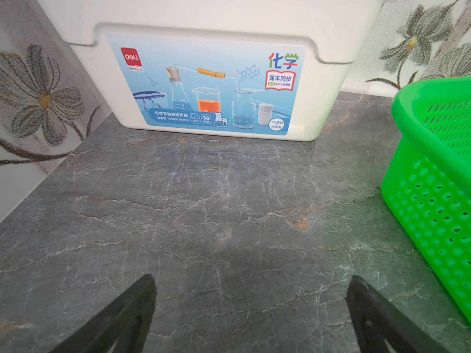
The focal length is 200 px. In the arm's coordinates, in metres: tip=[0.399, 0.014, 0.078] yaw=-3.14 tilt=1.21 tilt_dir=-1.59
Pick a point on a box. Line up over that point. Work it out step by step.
Box: at (206, 85)
Where the gripper would land: (243, 314)
Offset right in the image ~ -0.044 m
Offset up in the image ~ 0.175 m
Image right, in the arm's axes = (cos(yaw), sin(yaw)) = (cos(-3.14), sin(-3.14)) = (-1.000, -0.002)
Image up, in the arm's axes = (-sin(yaw), cos(yaw)) = (0.002, -1.000)
Move = offset right * image right + offset up * image up = -0.044 * (-1.000, -0.002) + 0.175 * (0.002, -1.000) = (0.044, -0.175) m
Goal = tip + move = (0.399, 0.014) + (0.044, -0.175) = (0.443, -0.161) m
Distance to move = sqrt(0.044**2 + (-0.175)**2) = 0.180 m
Lined up to begin with (within 0.02 m)? 0.180 >= 0.02, so no
